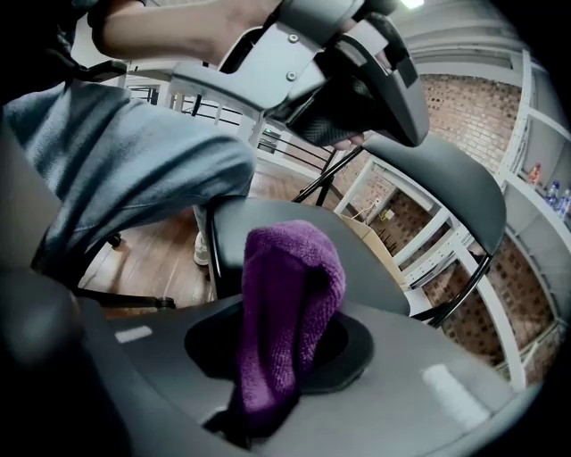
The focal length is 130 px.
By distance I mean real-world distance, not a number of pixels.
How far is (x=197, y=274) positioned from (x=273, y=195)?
96.1cm

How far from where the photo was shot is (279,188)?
56.97 inches

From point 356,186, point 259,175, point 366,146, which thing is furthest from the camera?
point 259,175

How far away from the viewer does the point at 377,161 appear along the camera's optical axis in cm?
92.5

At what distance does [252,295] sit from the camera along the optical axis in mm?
68

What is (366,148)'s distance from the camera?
1.057 feet

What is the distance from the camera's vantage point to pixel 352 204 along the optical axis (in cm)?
184.3

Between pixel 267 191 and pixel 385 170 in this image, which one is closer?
pixel 385 170

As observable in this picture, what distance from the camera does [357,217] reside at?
1677 millimetres

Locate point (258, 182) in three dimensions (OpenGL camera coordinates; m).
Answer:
(-0.261, 0.445, -1.349)

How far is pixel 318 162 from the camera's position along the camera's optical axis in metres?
2.460

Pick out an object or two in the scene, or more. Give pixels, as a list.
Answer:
- purple cloth (293, 277)

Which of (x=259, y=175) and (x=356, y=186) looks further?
(x=259, y=175)

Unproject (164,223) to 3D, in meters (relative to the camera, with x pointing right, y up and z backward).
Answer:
(-0.614, 0.009, -0.563)

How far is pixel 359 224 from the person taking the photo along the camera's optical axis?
77.8 cm

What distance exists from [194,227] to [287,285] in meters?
0.736

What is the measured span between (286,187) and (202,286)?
1.333 meters

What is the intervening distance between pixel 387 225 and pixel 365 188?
2.141 feet
